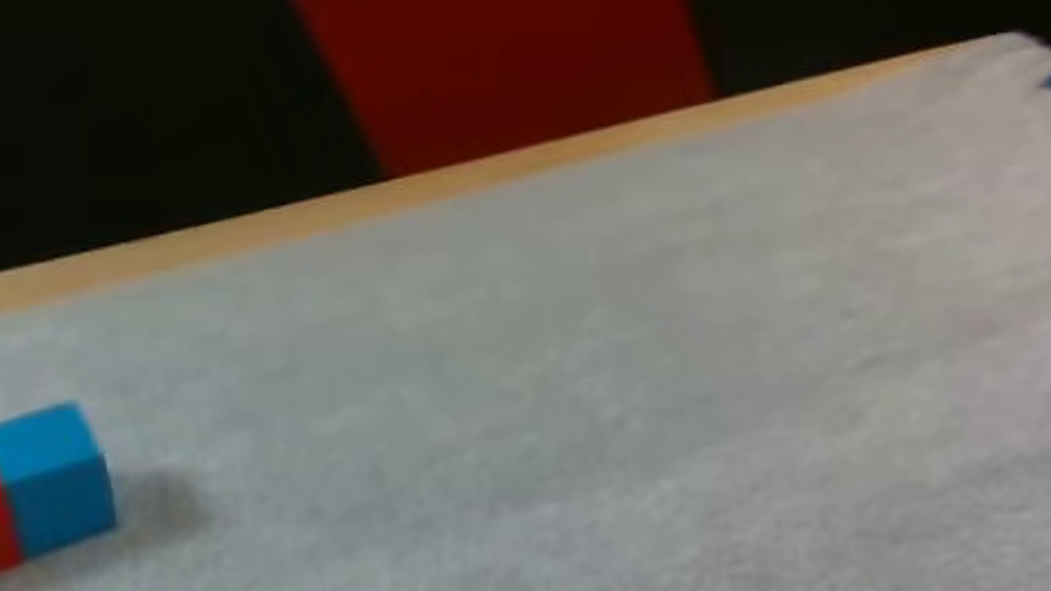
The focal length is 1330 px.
- Sweeping your eyes across from the left edge, would the small blue cube at pixel (x=51, y=467) be seen before or after the midpoint?
= before
- To make the centring error on the small blue cube at pixel (x=51, y=467) worse, should the camera be rotated left or right?
= right
